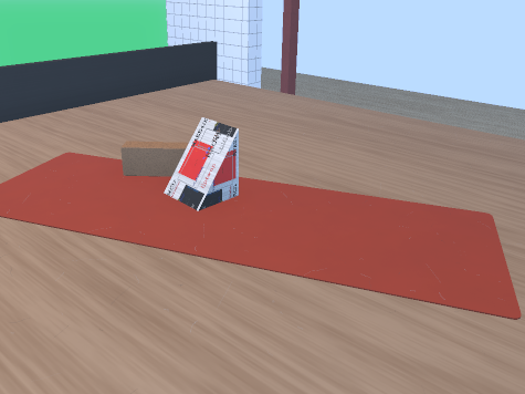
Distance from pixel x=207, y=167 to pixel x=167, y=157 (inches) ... 3.9 inches
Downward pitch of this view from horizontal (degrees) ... 25°
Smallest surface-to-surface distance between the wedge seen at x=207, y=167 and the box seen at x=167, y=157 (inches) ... 0.4 inches
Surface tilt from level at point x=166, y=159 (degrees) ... 90°
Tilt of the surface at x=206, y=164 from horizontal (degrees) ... 54°
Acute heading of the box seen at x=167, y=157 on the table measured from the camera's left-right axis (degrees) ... 0°
